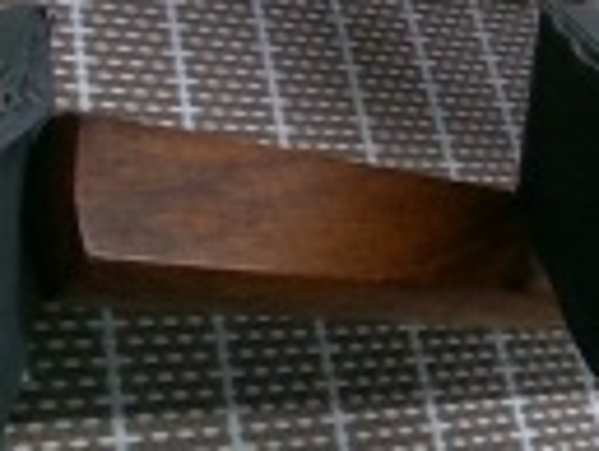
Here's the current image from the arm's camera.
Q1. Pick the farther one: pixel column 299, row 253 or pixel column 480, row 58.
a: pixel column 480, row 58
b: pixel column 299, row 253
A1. a

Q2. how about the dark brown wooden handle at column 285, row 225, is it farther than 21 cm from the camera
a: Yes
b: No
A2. b

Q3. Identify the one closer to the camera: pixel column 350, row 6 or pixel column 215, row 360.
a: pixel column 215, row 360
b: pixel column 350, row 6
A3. a

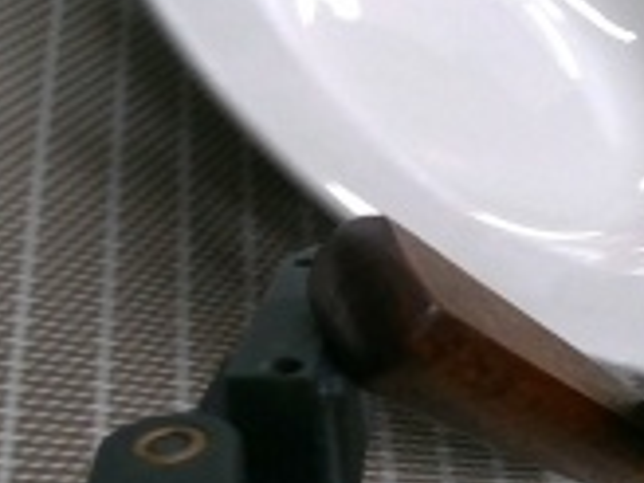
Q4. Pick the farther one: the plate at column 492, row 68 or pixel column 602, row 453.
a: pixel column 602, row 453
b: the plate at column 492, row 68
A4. b

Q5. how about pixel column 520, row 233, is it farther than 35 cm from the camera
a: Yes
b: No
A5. b

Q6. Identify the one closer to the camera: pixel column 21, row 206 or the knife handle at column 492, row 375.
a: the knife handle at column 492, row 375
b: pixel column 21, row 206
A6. a

